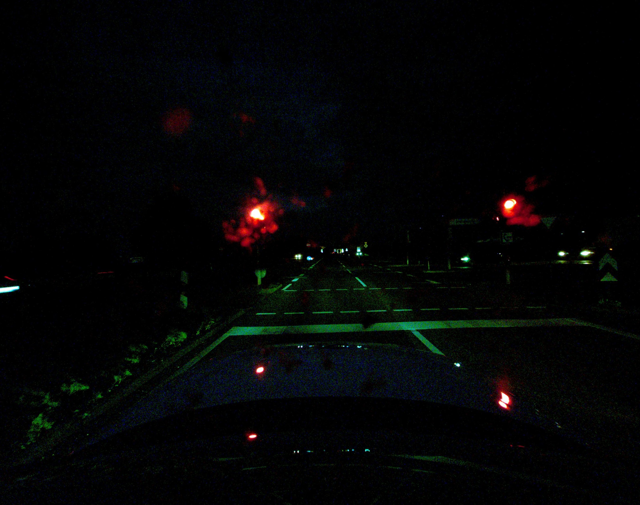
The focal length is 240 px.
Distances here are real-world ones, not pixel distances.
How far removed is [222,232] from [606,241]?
1727 inches

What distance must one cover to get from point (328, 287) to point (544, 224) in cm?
965

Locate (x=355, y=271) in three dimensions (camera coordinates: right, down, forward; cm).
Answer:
(254, 160, 1933)

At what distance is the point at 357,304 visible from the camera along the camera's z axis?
277 inches

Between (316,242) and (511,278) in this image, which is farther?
(316,242)

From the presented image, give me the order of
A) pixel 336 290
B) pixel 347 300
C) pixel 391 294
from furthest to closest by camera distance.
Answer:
pixel 336 290, pixel 391 294, pixel 347 300

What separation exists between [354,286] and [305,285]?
7.67ft

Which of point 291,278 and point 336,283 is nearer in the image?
point 336,283

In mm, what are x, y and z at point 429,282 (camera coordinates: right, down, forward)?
(5055, 1503, 11517)

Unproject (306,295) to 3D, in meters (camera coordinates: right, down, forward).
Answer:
(-0.66, 1.59, 8.73)

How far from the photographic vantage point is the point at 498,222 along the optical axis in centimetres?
1010

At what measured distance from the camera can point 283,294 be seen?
347 inches

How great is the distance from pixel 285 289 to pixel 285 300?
2218 millimetres

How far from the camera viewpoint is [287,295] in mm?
8667

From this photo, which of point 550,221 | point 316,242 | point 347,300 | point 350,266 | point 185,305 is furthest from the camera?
point 316,242

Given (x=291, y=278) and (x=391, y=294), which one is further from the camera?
(x=291, y=278)

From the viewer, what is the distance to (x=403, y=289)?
9.63 meters

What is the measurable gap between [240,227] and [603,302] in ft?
117

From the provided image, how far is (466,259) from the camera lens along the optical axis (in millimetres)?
22412

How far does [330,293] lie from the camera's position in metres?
8.92

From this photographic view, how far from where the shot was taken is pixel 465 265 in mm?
23515

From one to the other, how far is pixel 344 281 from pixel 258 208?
5575 mm

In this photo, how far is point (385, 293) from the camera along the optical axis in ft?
27.9
